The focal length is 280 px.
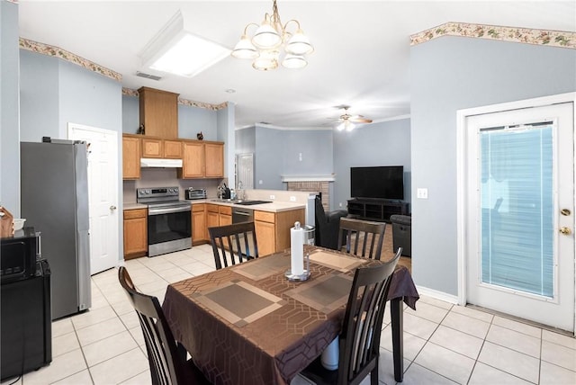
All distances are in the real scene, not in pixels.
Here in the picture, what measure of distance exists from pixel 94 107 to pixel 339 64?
3400 millimetres

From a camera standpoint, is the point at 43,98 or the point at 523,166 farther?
the point at 43,98

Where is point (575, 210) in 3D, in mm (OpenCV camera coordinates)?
(2353, 151, 2264)

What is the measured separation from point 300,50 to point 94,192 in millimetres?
3434

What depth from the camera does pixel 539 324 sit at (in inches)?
95.6

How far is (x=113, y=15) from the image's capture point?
2.64 meters

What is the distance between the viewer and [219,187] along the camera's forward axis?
5.93m

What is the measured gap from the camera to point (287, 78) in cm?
432

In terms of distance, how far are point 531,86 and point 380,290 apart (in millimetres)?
2407

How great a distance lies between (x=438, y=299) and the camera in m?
2.93

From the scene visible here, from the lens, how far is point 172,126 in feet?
16.7

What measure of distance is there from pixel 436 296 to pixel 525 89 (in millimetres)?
2140

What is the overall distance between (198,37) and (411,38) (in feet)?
7.48

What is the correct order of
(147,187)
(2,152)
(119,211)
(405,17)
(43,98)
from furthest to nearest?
(147,187) > (119,211) > (43,98) > (405,17) > (2,152)

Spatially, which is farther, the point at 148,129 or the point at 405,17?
the point at 148,129

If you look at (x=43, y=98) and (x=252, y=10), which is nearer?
(x=252, y=10)

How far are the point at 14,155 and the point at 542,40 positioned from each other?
4489mm

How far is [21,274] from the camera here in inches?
74.1

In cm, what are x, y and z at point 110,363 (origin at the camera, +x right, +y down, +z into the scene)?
(-129, 124, 200)

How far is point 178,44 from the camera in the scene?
9.76 feet

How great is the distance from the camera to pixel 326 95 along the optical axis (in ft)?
17.3

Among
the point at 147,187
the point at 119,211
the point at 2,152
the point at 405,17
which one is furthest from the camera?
the point at 147,187

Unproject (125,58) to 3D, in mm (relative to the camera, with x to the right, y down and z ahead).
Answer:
(-2086, -1728, 3553)
